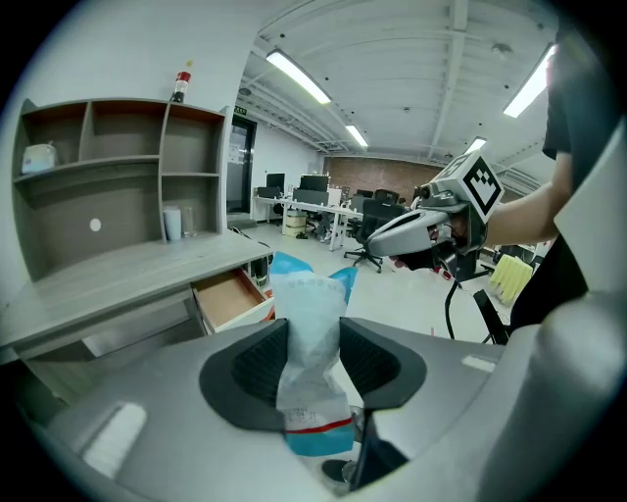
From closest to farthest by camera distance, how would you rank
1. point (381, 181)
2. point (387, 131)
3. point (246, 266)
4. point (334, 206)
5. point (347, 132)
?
point (246, 266) < point (334, 206) < point (387, 131) < point (347, 132) < point (381, 181)

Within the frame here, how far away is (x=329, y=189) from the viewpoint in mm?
2518

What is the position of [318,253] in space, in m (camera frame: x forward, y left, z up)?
(2.501, -0.098, -0.100)

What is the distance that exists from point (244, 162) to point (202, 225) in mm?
3493

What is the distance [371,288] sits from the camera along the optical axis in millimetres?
1667

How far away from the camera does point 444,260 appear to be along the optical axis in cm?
16.4

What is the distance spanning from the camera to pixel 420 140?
9.274 feet

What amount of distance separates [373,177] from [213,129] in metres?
5.160

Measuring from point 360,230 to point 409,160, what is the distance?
4011 mm

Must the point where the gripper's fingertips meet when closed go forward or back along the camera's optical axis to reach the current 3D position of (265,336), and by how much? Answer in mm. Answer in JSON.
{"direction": "back", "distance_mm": 29}

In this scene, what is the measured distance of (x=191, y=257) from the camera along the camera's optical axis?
40.5 cm

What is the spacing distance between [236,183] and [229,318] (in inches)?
148.53

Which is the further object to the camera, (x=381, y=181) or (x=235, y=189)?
(x=381, y=181)

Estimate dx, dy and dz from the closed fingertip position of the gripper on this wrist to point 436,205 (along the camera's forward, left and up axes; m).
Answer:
(0.052, -0.159, 0.111)

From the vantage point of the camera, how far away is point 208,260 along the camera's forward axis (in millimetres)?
406

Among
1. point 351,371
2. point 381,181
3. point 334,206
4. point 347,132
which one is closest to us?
point 351,371

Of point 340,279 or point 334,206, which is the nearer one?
point 340,279

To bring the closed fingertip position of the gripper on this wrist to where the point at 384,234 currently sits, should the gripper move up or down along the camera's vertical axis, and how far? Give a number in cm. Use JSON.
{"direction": "up", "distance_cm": 6.9}

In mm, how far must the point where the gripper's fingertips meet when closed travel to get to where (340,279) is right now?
33

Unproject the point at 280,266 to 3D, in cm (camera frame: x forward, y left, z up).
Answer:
(12.9, 2.9, -1.7)

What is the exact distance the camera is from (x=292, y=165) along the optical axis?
14.345 feet

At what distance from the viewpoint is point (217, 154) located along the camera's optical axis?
1.780 ft

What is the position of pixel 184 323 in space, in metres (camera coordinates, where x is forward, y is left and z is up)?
(0.543, 0.631, -0.372)

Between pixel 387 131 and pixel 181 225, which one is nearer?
pixel 181 225

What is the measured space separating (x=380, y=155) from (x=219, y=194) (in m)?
5.436

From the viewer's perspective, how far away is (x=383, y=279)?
1878 mm

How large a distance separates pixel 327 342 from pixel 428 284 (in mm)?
2461
